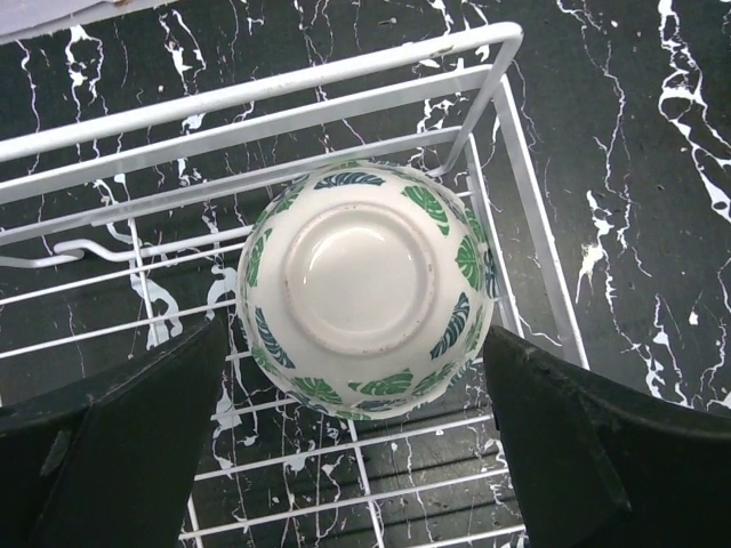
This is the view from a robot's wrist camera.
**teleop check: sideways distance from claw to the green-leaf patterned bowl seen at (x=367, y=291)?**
right by 0.5 cm

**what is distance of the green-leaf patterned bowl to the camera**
16.0 cm

